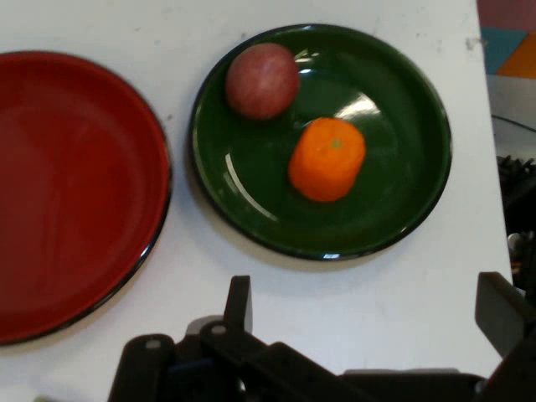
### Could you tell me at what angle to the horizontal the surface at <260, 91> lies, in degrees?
42

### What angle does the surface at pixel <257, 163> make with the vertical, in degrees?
89

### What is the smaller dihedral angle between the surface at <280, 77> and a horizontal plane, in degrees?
36

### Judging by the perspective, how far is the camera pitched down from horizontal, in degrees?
68

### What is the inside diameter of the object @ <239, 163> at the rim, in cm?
22

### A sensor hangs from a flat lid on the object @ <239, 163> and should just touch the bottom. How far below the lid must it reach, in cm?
3

